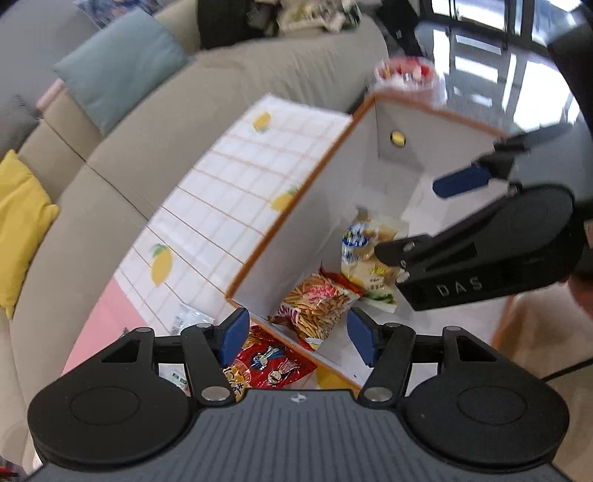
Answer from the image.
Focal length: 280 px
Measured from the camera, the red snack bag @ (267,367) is 25.9 cm away.
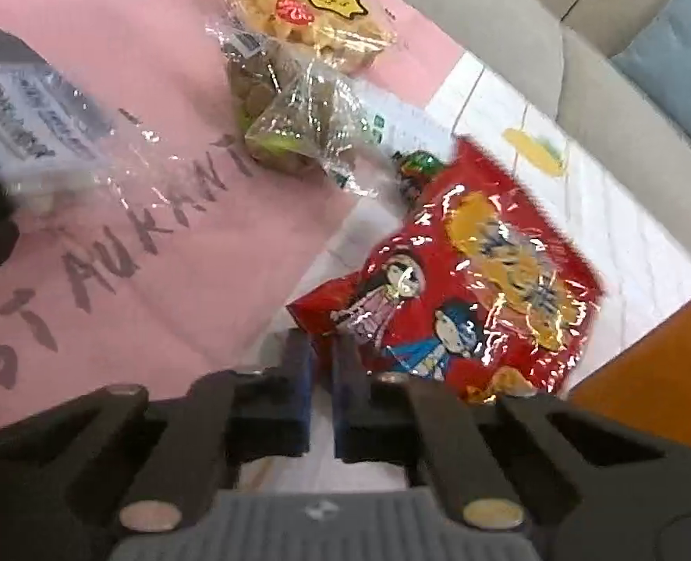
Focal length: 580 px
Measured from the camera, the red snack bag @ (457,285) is 16.3 cm away.
